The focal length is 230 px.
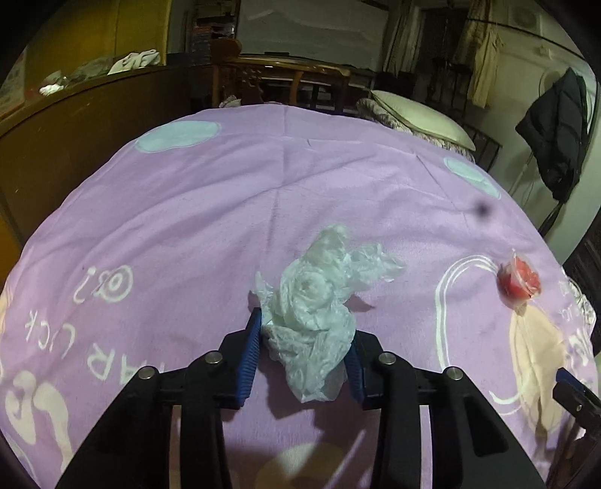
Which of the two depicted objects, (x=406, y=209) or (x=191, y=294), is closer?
(x=191, y=294)

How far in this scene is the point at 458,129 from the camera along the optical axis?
3.399 ft

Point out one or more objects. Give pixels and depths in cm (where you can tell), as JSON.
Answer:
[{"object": "pillow", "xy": [421, 117], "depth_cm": 96.0}, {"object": "crumpled white plastic bag", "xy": [319, 301], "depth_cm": 9.6}, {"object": "dark jacket", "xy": [560, 128]}, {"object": "purple blanket", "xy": [225, 207], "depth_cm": 18.4}, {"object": "wooden chair", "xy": [294, 86], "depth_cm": 77.6}, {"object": "wooden cabinet", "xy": [75, 124]}]

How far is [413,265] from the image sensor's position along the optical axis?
0.553 feet

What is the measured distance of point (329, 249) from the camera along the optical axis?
0.109 metres

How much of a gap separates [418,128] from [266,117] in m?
0.929

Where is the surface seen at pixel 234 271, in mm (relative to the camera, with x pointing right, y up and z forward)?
(-43, -10, 144)

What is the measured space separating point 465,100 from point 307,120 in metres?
1.783

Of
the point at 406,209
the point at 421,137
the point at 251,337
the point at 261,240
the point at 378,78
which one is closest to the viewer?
the point at 251,337

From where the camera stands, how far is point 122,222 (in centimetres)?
15.7

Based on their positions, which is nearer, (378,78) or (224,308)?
(224,308)

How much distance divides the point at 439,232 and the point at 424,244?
0.132 feet

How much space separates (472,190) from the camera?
32.4cm

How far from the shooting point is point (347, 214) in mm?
203

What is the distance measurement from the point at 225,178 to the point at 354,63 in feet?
10.707

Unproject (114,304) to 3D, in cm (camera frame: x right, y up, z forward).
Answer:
(-11.9, -3.1, 10.9)

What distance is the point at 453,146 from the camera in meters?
1.041

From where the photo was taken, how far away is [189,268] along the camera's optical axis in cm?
13.9
